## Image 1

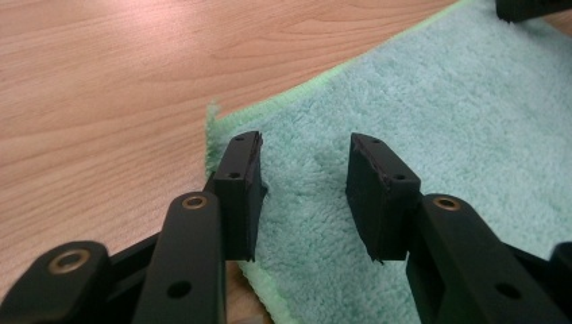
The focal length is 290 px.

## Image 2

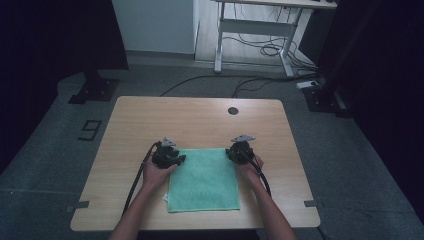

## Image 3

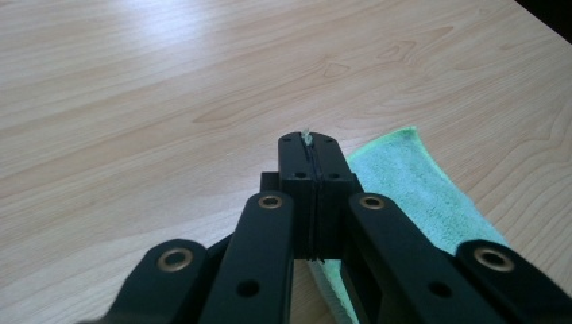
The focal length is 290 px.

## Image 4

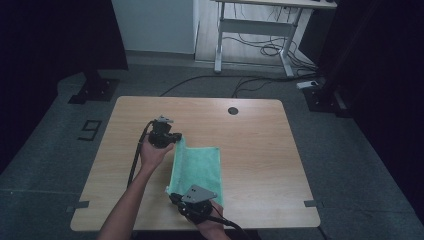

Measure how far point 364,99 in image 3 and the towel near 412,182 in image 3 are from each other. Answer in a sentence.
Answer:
The vector from point 364,99 in image 3 to the towel near 412,182 in image 3 has a length of 86 mm.
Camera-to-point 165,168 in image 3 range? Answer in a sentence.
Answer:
Point 165,168 in image 3 sits 199 mm from the camera.
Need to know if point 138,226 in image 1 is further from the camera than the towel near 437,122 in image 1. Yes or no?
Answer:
No.
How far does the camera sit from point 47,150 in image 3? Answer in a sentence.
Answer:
The z-distance from the camera to point 47,150 in image 3 is 190 mm.
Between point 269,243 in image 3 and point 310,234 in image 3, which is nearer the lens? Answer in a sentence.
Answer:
Of the two, point 310,234 in image 3 and point 269,243 in image 3, the one nearest the camera is point 269,243 in image 3.
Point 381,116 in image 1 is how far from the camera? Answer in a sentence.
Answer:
Point 381,116 in image 1 sits 126 mm from the camera.
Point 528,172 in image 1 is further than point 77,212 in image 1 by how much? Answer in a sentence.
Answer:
Relative to point 77,212 in image 1, point 528,172 in image 1 is further back by 24 mm.
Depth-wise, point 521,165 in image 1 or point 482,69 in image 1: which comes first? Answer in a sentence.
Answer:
Checking point 521,165 in image 1 against point 482,69 in image 1, the one with less depth is point 521,165 in image 1.
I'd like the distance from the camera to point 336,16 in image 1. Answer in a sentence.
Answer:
Looking through the camera, point 336,16 in image 1 is about 166 mm away.
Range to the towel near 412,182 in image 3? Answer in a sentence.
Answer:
The camera depth at the towel near 412,182 in image 3 is 231 mm.
